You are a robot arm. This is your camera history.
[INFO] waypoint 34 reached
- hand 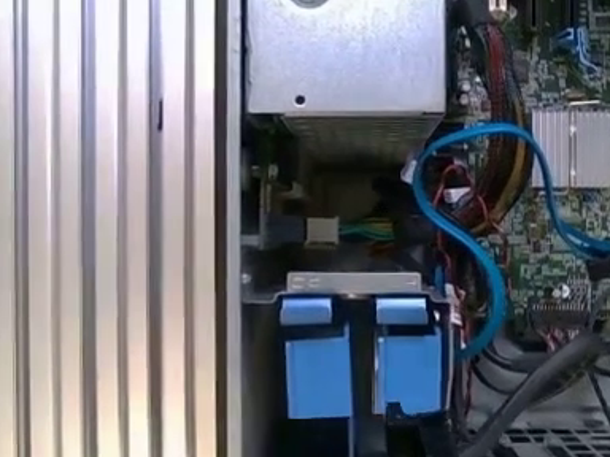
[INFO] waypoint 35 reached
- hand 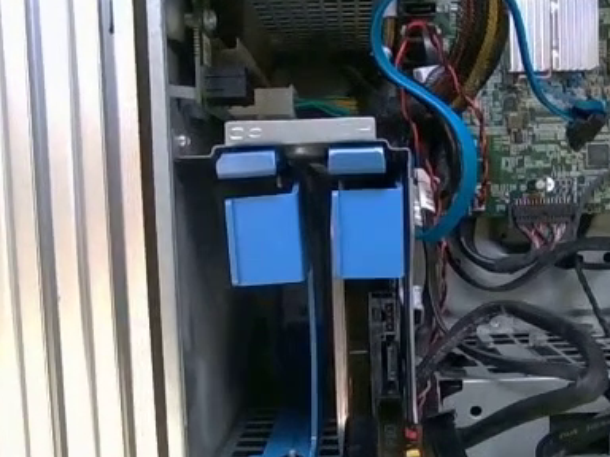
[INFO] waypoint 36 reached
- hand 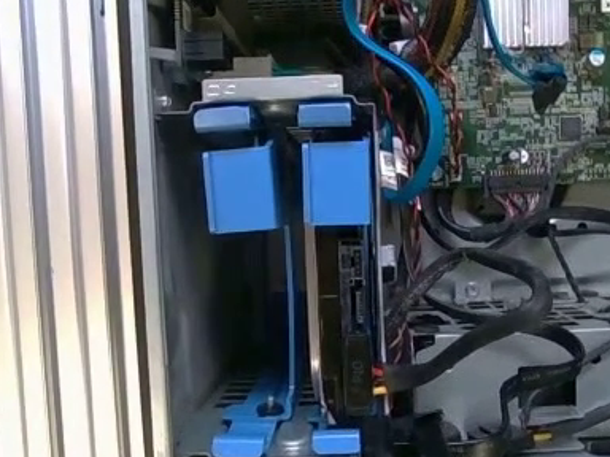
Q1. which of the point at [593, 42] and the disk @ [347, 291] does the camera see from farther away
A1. point at [593, 42]

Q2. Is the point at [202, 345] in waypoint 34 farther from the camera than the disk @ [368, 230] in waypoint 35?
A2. Yes

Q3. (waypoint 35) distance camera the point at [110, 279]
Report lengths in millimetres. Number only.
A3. 350

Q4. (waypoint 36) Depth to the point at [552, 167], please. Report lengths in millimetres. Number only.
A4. 325

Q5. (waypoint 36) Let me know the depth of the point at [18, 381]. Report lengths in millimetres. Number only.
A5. 367

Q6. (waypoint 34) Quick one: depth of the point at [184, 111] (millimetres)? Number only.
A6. 373

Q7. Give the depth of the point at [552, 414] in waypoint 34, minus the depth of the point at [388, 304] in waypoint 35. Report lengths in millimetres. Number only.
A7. 155

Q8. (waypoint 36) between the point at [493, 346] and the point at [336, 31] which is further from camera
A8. point at [336, 31]

